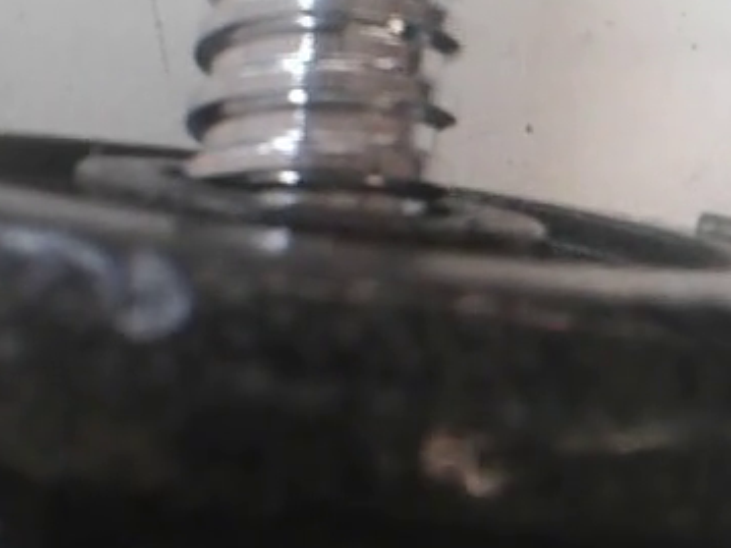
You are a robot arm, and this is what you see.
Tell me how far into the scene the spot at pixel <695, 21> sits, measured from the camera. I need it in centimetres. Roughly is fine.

15 centimetres

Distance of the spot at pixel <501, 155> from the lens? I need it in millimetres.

150 millimetres

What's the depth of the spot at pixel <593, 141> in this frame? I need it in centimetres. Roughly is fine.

15 centimetres

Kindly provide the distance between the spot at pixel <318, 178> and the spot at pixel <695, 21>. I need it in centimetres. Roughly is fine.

9 centimetres

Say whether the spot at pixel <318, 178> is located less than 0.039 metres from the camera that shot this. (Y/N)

N

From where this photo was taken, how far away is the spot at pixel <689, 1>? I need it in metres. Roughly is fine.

0.15 metres

